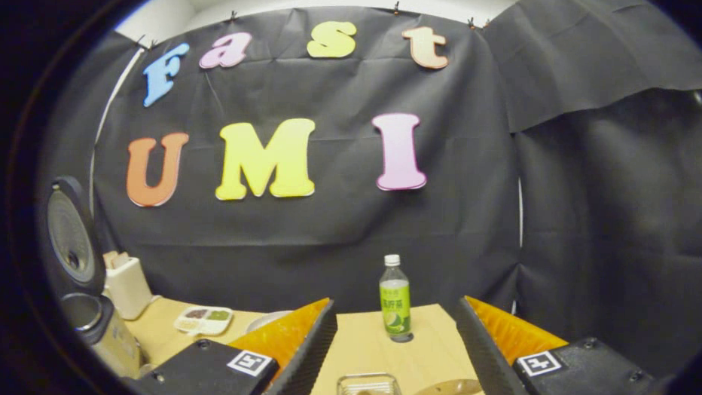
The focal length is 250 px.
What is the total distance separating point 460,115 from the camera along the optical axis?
2.605 feet

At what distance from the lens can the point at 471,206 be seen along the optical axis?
2.477ft

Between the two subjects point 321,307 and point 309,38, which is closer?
point 321,307

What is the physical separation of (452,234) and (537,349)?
74.0 cm

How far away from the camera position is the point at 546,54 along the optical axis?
0.506m

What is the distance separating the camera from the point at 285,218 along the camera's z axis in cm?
75.6

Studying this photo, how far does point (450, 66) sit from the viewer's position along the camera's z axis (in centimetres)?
80.8

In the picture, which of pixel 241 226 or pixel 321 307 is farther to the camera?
pixel 241 226

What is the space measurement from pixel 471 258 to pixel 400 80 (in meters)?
0.791

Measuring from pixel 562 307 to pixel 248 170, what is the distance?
1210 millimetres

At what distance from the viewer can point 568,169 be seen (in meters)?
0.529

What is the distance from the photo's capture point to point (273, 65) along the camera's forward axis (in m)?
0.796

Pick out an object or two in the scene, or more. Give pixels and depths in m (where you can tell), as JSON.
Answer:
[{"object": "chopstick holder", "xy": [128, 289]}, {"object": "table", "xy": [432, 355], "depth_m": 0.360}, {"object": "green bottle", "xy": [395, 299], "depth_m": 0.440}]

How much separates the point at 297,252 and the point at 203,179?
17.27 inches

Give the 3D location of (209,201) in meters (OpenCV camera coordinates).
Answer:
(-0.493, 0.009, 0.728)

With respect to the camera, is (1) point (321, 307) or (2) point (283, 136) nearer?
(1) point (321, 307)

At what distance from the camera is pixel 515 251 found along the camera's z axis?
28.63 inches

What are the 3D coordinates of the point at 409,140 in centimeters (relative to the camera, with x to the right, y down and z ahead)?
(19.2, -22.1, 77.9)
